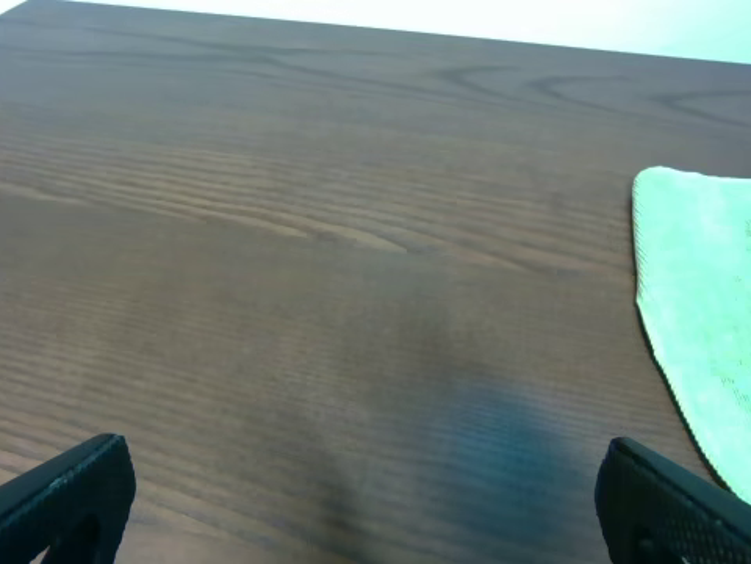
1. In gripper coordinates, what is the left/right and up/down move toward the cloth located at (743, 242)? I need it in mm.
Go 250 mm right and 48 mm down.
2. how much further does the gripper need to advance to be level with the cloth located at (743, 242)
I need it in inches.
9.3 in in the pointing direction.
